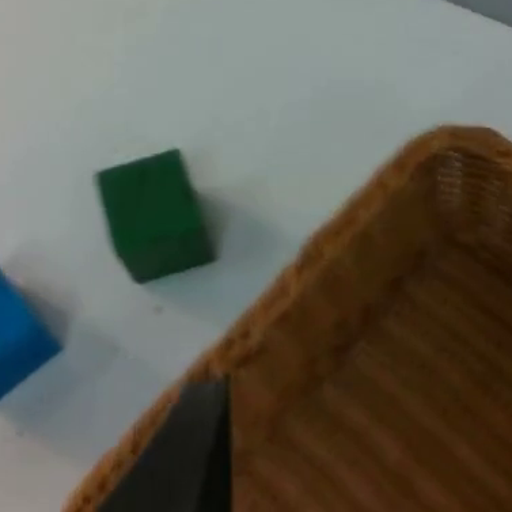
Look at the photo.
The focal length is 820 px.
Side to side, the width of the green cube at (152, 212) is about 1.9 inches.
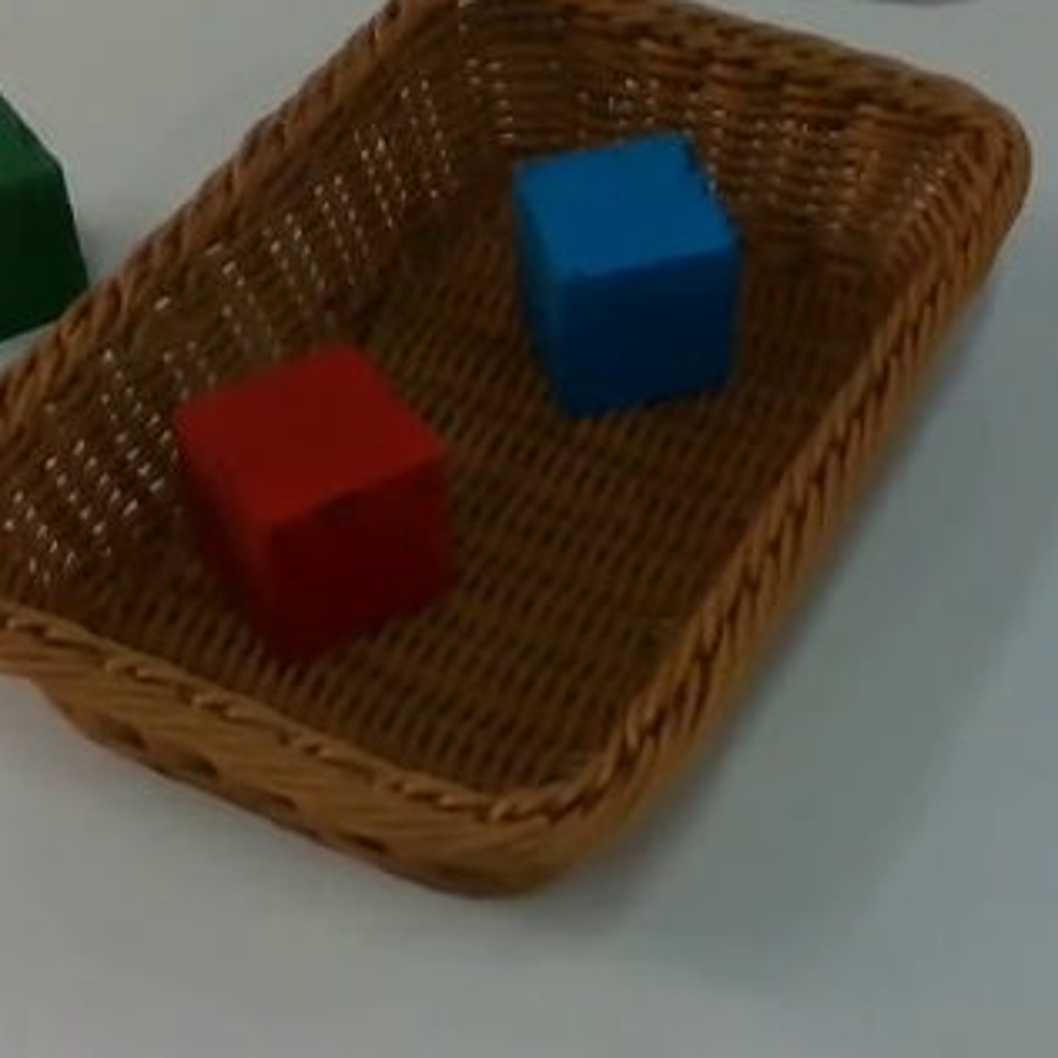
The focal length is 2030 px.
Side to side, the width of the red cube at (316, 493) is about 2.5 inches.
